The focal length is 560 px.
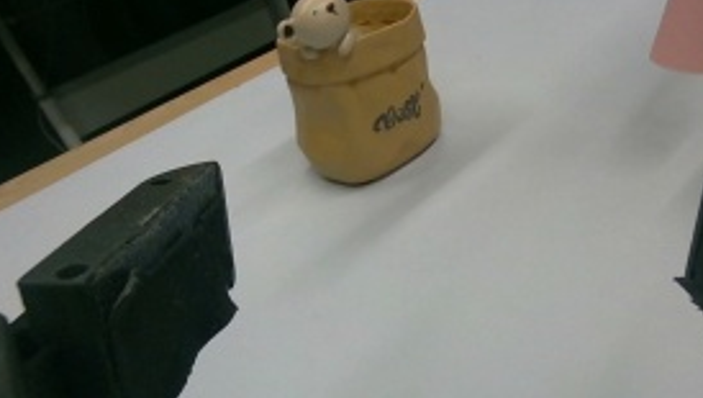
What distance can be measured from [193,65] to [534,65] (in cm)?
159.8

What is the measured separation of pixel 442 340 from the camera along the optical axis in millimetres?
210

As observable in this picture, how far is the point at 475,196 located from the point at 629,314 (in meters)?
0.102

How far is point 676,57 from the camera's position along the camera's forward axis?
214 mm

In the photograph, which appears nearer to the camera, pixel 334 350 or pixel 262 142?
pixel 334 350

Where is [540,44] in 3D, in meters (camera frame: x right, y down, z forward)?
(0.140, -0.115, 0.403)

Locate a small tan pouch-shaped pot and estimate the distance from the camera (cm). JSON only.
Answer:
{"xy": [365, 93], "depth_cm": 28.3}

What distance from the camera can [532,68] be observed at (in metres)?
0.376

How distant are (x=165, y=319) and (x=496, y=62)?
362 millimetres

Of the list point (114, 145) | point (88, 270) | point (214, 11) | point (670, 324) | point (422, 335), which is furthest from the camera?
point (214, 11)

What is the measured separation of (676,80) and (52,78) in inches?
66.17

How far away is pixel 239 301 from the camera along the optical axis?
0.262 m

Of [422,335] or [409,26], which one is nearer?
[422,335]

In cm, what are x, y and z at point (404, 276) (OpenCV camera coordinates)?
(2.4, 3.4, 24.5)

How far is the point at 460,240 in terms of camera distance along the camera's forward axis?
9.98 inches

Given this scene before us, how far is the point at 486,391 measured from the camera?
186mm

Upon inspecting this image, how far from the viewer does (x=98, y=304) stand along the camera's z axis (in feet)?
0.225

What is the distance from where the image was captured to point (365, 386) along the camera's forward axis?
0.203 meters
